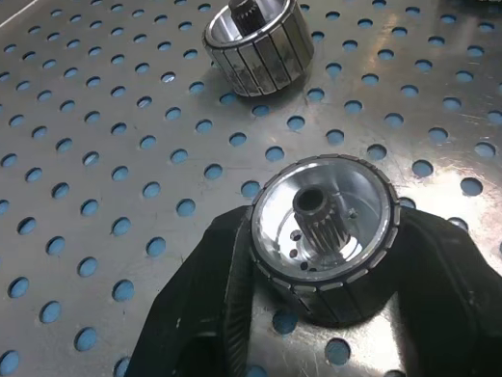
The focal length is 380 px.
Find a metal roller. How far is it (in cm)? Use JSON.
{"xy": [257, 39], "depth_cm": 12.0}
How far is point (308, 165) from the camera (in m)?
0.103
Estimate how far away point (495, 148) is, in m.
0.120
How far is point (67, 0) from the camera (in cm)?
20.7
